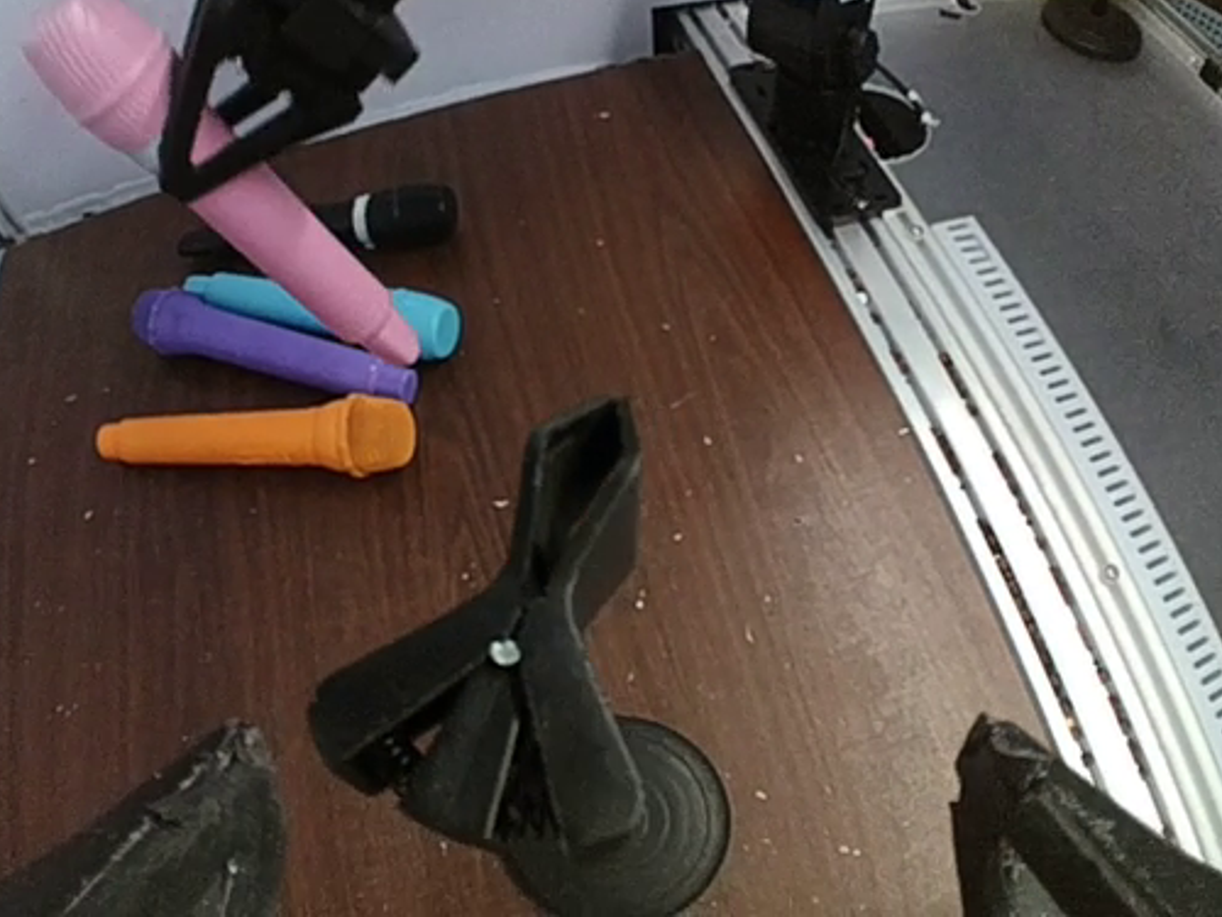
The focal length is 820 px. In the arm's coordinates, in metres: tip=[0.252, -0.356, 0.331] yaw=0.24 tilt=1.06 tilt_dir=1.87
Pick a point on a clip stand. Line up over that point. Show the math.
Clip stand: pixel (602, 808)
Going straight down, the gripper lands at: (627, 790)
Error right in the picture ≈ -0.004 m
Error up in the picture ≈ -0.003 m
Picture right, in the arm's axes = (cos(yaw), sin(yaw)) = (cos(0.24), sin(0.24)) = (0.971, 0.238)
Picture up, in the arm's axes = (-sin(yaw), cos(yaw)) = (-0.238, 0.971)
Move = error right × picture right + error up × picture up = -0.004 × (0.971, 0.238) + (-0.003) × (-0.238, 0.971) = (-0.003, -0.004) m
Goal = tip + move = (0.252, -0.356) + (-0.003, -0.004) = (0.249, -0.360) m
Distance to move = √((-0.003)² + (-0.004)²) = 0.005 m
Already lined up (within 0.02 m)? 0.005 < 0.02, so yes
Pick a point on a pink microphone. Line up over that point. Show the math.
Pink microphone: pixel (96, 55)
Going straight down, the gripper lands at: (627, 790)
Error right in the picture ≈ -0.182 m
Error up in the picture ≈ 0.207 m
Picture right, in the arm's axes = (cos(yaw), sin(yaw)) = (cos(0.24), sin(0.24)) = (0.971, 0.238)
Picture up, in the arm's axes = (-sin(yaw), cos(yaw)) = (-0.238, 0.971)
Move = error right × picture right + error up × picture up = -0.182 × (0.971, 0.238) + 0.207 × (-0.238, 0.971) = (-0.226, 0.158) m
Goal = tip + move = (0.252, -0.356) + (-0.226, 0.158) = (0.026, -0.198) m
Distance to move = √((-0.226)² + 0.158²) = 0.276 m
Already lined up (within 0.02 m)? 0.276 ≥ 0.02, so no
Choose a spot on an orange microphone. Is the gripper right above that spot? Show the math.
Orange microphone: pixel (358, 434)
Going straight down, the gripper lands at: (627, 790)
Error right in the picture ≈ -0.182 m
Error up in the picture ≈ 0.223 m
Picture right, in the arm's axes = (cos(yaw), sin(yaw)) = (cos(0.24), sin(0.24)) = (0.971, 0.238)
Picture up, in the arm's axes = (-sin(yaw), cos(yaw)) = (-0.238, 0.971)
Move = error right × picture right + error up × picture up = -0.182 × (0.971, 0.238) + 0.223 × (-0.238, 0.971) = (-0.230, 0.173) m
Goal = tip + move = (0.252, -0.356) + (-0.230, 0.173) = (0.022, -0.183) m
Distance to move = √((-0.230)² + 0.173²) = 0.288 m
Lined up (within 0.02 m)? 0.288 ≥ 0.02, so no
